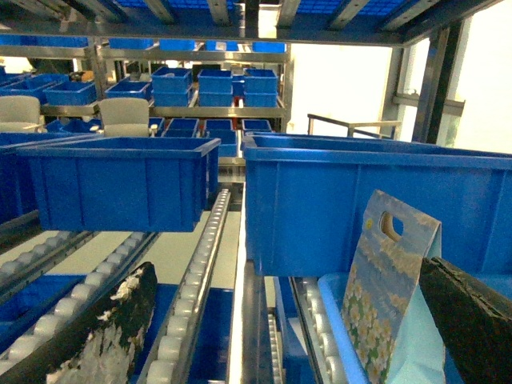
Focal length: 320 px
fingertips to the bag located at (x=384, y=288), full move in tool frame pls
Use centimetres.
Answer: 10.0cm to the right, then 14.2cm down, then 12.9cm forward.
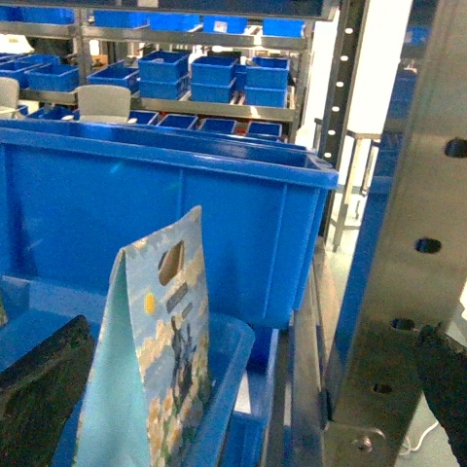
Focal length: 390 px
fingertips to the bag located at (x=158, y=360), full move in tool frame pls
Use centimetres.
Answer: 4.2cm to the left, then 8.7cm down, then 7.1cm forward.
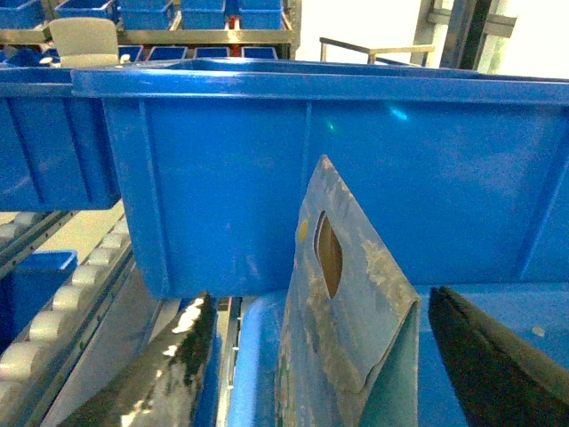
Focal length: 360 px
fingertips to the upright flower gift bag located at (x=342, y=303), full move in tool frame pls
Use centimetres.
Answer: 0.8cm to the right, then 1.2cm down, then 1.2cm forward.
